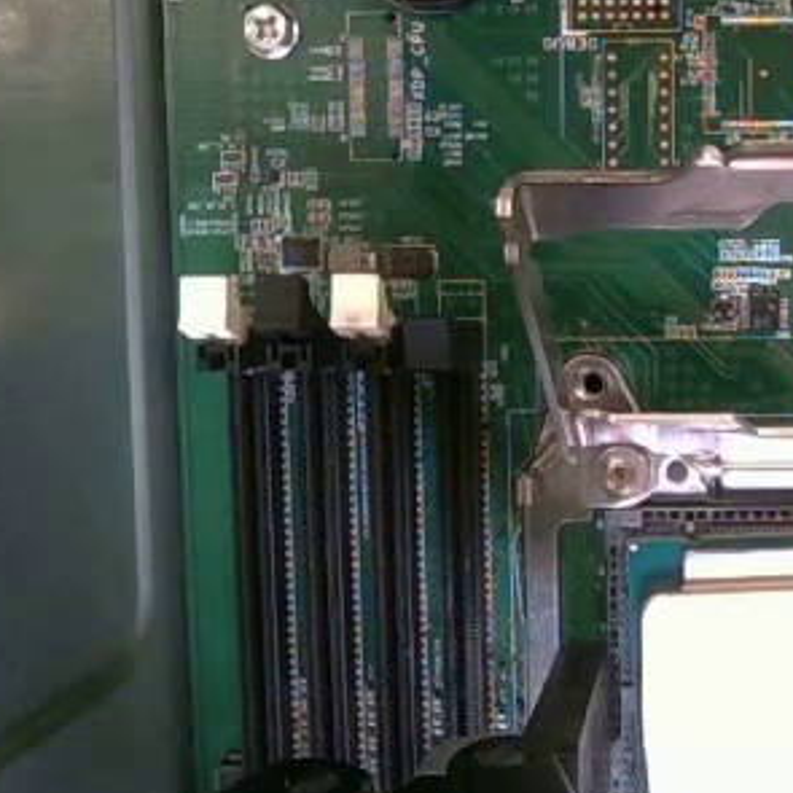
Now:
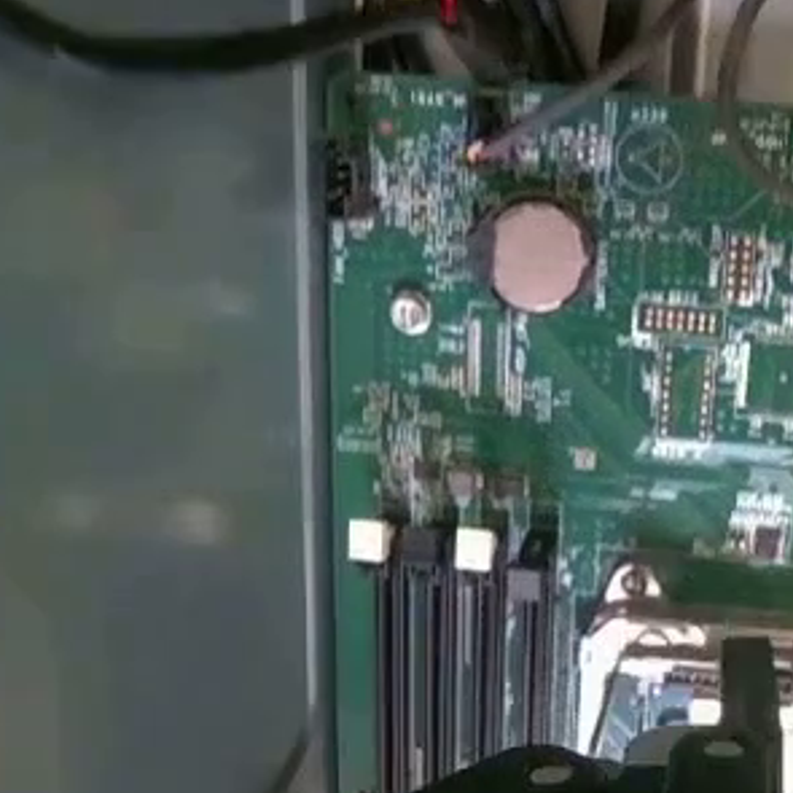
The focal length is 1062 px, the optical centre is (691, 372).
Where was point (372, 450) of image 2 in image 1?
[226, 231]
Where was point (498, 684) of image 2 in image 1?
[410, 552]
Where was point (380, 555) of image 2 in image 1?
[225, 325]
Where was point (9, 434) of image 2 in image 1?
out of view
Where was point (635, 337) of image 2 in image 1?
[566, 36]
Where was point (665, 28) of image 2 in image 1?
out of view
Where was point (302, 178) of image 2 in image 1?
out of view
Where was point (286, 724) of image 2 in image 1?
[95, 609]
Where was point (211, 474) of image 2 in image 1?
out of view
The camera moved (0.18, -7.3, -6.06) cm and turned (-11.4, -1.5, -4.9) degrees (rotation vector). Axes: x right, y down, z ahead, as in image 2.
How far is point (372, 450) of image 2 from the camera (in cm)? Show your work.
Same point in image 1: (226, 231)
Lens distortion: small
Without the rotation = (226, 231) rotated by (11.4, 1.5, 4.9) degrees = (259, -30)
Disparity in y = -30 − 450 = -480 px
Pixels from centre = -30 − 372 = -402 px
Depth = (focal length × move down − pixels from centre × move ahead) ÷ disparity = (1062 × (-7.3) − (-402) × (-6.06)) ÷ (-480) = (-7752.6 − 2436.12) ÷ (-480) = -10188.72 ÷ (-480) = 21.2 cm
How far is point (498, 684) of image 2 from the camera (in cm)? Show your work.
Same point in image 1: (410, 552)
Lens distortion: small
Without the rotation = (410, 552) rotated by (11.4, 1.5, 4.9) degrees = (438, 316)
Disparity in y = 316 − 684 = -368 px
Pixels from centre = 316 − 372 = -56 px
Depth = (focal length × move down − pixels from centre × move ahead) ÷ disparity = (1062 × (-7.3) − (-56) × (-6.06)) ÷ (-368) = (-7752.6 − 339.36) ÷ (-368) = -8091.96 ÷ (-368) = 22.0 cm
